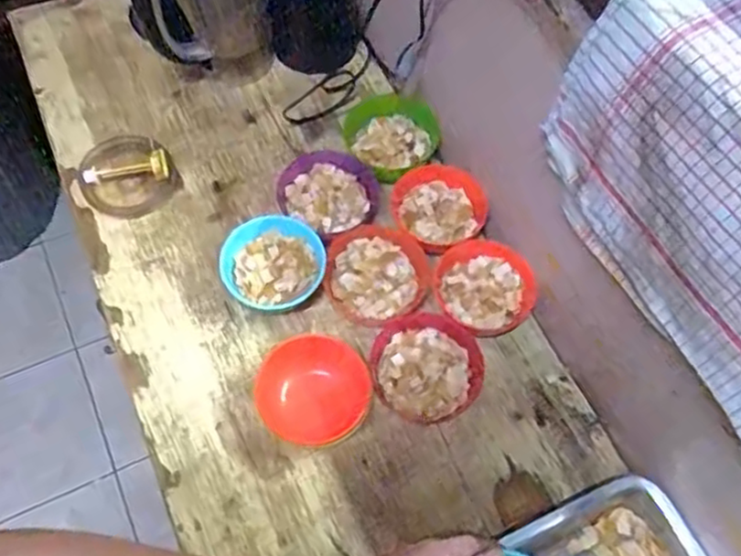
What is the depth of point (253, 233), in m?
0.736
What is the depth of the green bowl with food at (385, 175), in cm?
86.3
